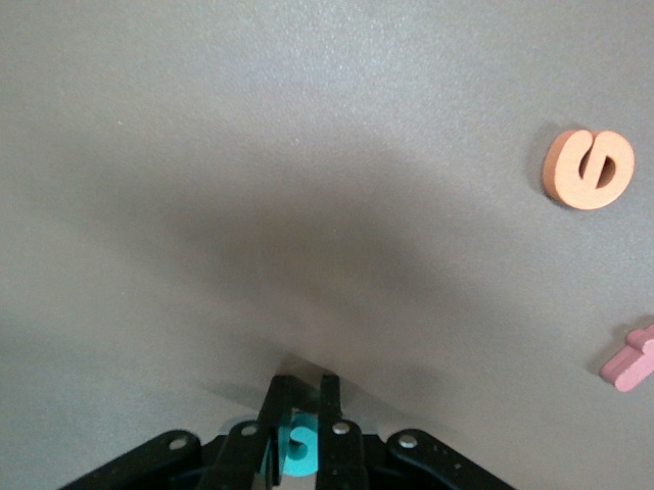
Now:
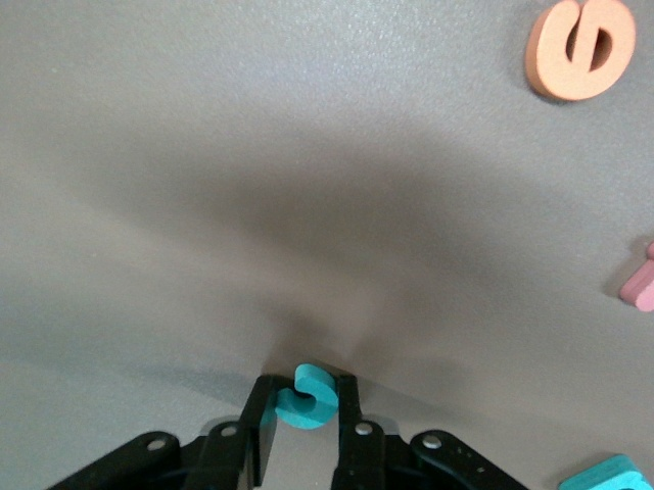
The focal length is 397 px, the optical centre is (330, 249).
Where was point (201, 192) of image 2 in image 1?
[242, 246]
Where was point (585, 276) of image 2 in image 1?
[572, 353]
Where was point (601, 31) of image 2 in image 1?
[608, 158]
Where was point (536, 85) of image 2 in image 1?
[551, 191]
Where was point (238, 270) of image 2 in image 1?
[264, 318]
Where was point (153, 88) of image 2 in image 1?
[213, 149]
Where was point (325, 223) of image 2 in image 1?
[352, 285]
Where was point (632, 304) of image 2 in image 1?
[611, 383]
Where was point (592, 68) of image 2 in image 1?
[598, 186]
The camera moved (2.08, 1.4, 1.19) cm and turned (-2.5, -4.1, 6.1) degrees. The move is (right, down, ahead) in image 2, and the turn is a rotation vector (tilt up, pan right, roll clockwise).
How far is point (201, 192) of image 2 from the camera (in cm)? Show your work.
In image 1: (242, 246)
Lens distortion: small
Corrected for the turn = (242, 246) rotated by (2.5, 4.1, -6.1) degrees = (271, 237)
Disparity in x = 271 - 201 = 70 px
Pixels from centre = 271 - 330 = -59 px
Depth = (focal length * move right - pixels from centre * move ahead) / disparity = (397 * 2.08 - (-59) * 1.19) / 70 = (825.76 - (-70.21)) / 70 = 895.97 / 70 = 12.8 cm
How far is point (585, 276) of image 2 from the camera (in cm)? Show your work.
In image 1: (572, 353)
Lens distortion: small
Corrected for the turn = (572, 353) rotated by (2.5, 4.1, -6.1) degrees = (620, 311)
Disparity in x = 620 - 585 = 35 px
Pixels from centre = 620 - 330 = 290 px
Depth = (focal length * move right - pixels from centre * move ahead) / disparity = (397 * 2.08 - 290 * 1.19) / 35 = (825.76 - 345.1) / 35 = 480.66 / 35 = 13.7 cm
